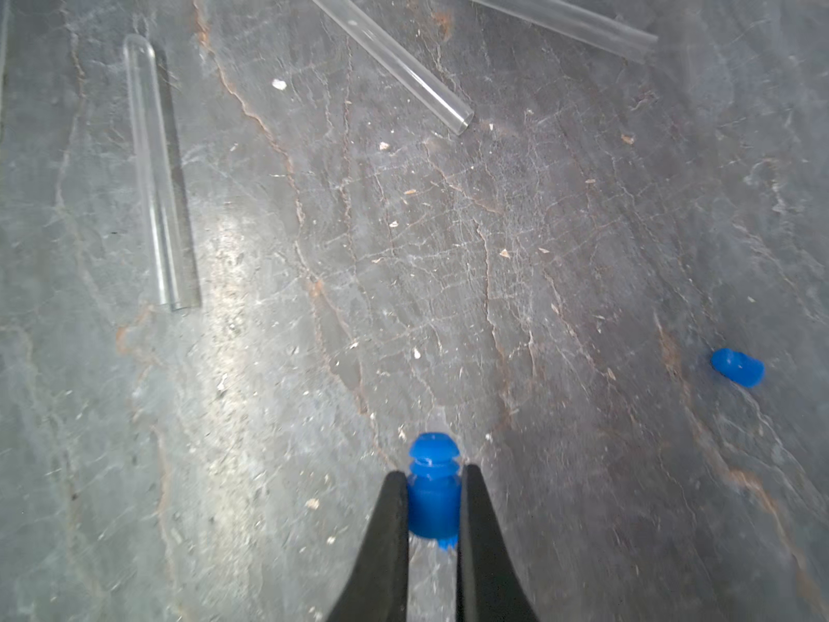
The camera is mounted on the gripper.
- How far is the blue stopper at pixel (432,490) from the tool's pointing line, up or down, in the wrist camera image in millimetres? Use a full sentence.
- The end-effector-frame vertical offset from the gripper line to the blue stopper at pixel (432,490) comes out to 9mm up.
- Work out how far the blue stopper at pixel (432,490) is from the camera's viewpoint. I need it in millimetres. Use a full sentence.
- Measured from the camera, the blue stopper at pixel (432,490) is 88mm away.
